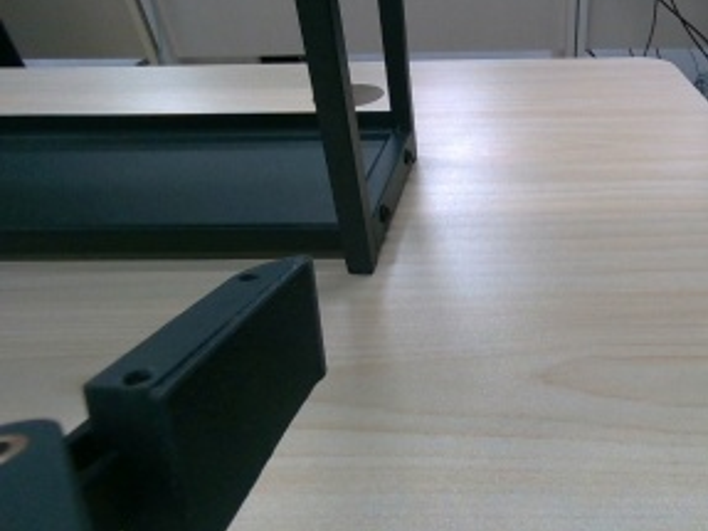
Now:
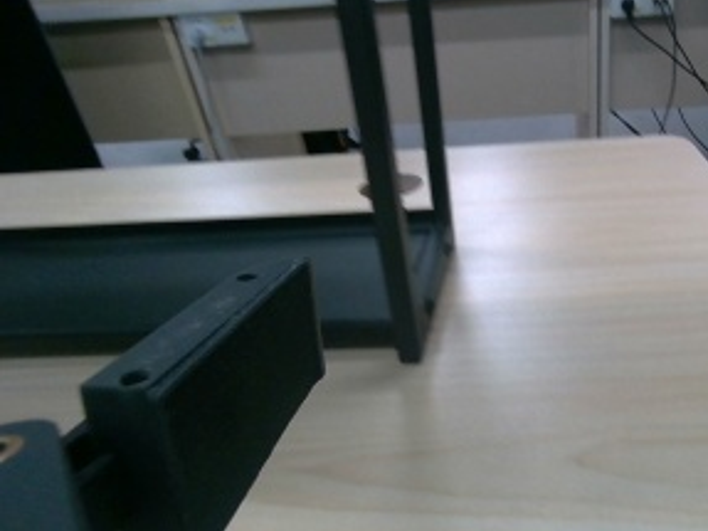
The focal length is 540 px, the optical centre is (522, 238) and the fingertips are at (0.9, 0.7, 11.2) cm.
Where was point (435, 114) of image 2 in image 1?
[400, 25]
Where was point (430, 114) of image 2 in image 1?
[392, 31]
